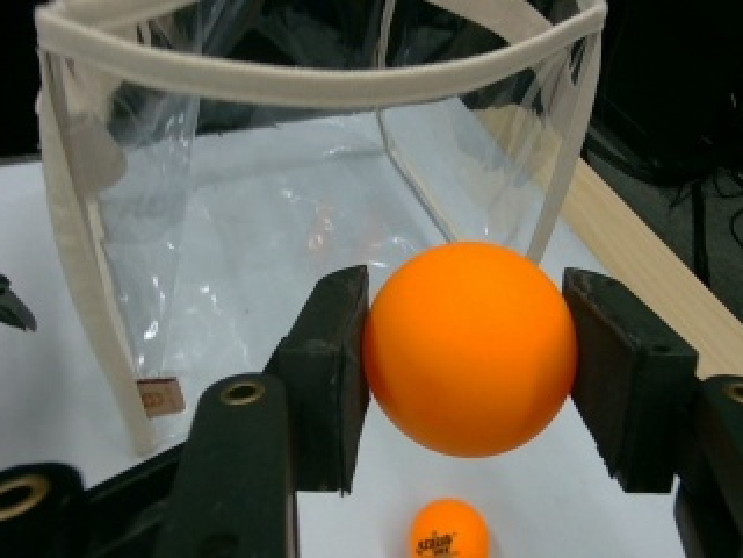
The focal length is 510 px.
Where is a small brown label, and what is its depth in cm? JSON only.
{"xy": [159, 389], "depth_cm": 24.2}
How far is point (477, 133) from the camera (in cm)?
49.7
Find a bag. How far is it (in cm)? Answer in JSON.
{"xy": [289, 140], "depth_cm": 44.5}
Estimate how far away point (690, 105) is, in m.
1.421
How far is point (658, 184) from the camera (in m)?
1.554
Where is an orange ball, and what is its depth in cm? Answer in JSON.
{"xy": [446, 533], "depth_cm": 23.2}
